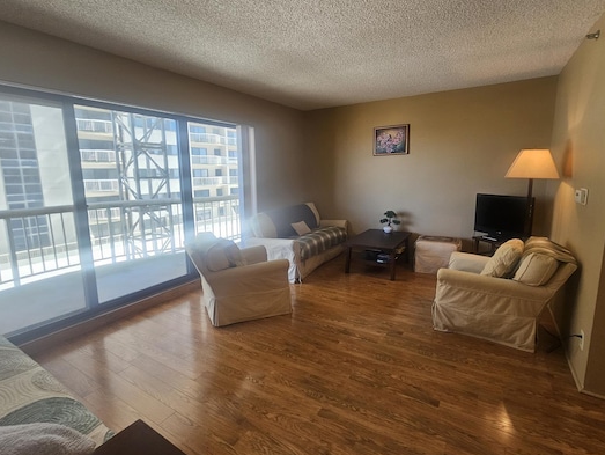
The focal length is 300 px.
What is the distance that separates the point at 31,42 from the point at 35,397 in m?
2.41

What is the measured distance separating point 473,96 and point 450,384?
355 centimetres

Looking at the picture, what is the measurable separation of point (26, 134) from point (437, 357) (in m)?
4.04

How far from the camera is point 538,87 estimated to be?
3428 mm

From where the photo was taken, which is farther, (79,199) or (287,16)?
(79,199)

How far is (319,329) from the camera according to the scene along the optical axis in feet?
8.60

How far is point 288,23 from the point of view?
2.13 metres

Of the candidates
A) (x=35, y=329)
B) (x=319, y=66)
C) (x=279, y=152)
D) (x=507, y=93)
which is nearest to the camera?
(x=35, y=329)

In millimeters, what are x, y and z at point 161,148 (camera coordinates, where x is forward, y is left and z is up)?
(3814, 1773, 995)

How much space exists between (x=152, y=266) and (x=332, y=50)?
3533mm

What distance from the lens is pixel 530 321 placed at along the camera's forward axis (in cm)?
220

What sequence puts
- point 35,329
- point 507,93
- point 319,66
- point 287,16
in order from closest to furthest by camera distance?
point 287,16, point 35,329, point 319,66, point 507,93

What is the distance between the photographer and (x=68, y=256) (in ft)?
11.0

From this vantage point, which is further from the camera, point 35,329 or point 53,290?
point 53,290

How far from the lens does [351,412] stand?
5.62 ft

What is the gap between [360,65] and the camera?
2.98 m

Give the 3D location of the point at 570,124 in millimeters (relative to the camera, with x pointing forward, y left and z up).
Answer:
(2584, -2391, 916)

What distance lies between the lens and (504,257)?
238 cm

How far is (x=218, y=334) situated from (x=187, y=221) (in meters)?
1.49

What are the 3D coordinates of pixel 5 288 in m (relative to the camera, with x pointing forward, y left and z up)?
(3.12, 3.00, -0.62)

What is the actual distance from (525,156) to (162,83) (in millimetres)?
3623

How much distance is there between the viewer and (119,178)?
3623 millimetres

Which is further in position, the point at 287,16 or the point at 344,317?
the point at 344,317
